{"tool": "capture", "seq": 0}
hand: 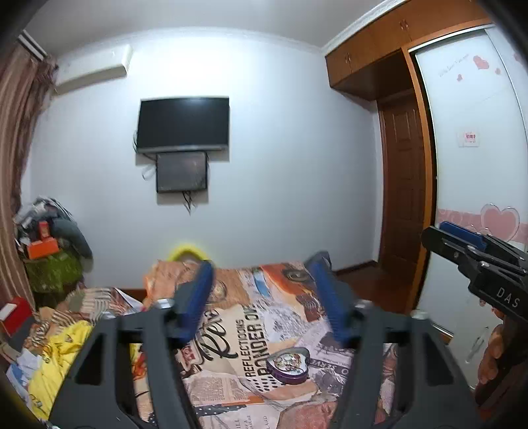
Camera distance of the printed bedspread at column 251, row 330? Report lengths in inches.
Approximately 19.7 inches.
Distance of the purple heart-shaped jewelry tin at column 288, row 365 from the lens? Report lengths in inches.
Approximately 13.6 inches.
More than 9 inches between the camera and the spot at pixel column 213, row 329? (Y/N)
Y.
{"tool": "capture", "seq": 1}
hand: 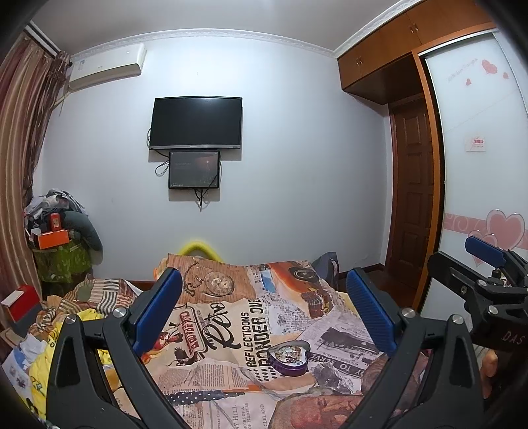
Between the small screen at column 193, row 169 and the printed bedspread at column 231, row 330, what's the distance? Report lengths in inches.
Approximately 48.0 inches.
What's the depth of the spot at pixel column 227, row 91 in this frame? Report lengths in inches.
Approximately 58.2 inches.
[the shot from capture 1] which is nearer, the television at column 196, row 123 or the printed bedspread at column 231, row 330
The printed bedspread.
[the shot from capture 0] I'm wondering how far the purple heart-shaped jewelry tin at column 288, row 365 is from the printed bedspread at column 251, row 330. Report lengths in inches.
Approximately 7.0 inches.
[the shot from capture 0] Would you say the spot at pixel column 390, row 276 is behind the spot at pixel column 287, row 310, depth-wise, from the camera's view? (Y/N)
Y.
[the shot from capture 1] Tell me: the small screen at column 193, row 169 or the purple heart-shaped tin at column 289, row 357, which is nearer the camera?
The purple heart-shaped tin.
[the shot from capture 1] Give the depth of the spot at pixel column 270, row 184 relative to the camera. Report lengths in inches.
Approximately 66.1 inches.
